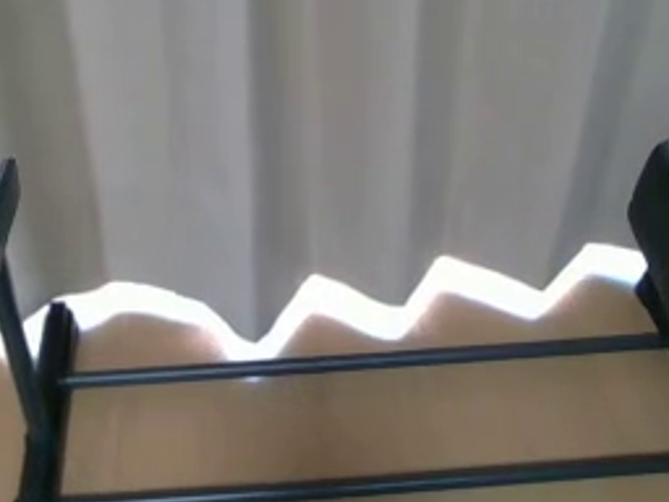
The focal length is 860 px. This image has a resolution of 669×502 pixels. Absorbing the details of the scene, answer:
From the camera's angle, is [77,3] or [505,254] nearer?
[77,3]

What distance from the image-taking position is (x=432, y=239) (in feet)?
3.009

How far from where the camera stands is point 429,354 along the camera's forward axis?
1.025 metres

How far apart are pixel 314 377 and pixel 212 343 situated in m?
0.129

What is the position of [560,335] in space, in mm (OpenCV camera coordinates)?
(269, 102, 1054)

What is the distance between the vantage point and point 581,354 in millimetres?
1075

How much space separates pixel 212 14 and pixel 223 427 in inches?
18.50

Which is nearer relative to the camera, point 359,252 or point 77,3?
point 77,3

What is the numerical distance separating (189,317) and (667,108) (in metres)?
0.564

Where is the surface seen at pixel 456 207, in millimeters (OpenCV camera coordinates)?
(122, -45, 887)

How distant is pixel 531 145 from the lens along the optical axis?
857 mm

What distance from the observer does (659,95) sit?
0.827m

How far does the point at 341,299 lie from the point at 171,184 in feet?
0.823

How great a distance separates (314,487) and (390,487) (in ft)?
0.267

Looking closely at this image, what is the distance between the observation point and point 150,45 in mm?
738

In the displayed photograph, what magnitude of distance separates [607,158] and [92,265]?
1.795 ft

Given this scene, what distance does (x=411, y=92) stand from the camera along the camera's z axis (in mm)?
794

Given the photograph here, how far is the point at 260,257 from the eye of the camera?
90.1 cm

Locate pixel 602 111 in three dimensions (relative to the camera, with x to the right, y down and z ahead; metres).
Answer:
(0.256, -0.136, 0.837)

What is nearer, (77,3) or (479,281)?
(77,3)

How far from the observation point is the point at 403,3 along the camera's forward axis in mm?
733
